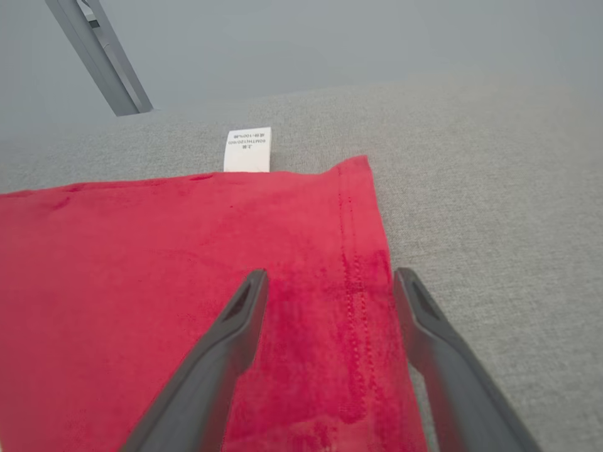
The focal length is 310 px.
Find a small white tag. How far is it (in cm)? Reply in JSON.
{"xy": [247, 151], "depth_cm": 17.4}
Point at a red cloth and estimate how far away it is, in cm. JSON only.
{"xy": [85, 274], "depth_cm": 13.9}
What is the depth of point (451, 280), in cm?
12.8
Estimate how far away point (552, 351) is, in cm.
10.7
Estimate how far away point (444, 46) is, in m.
0.50
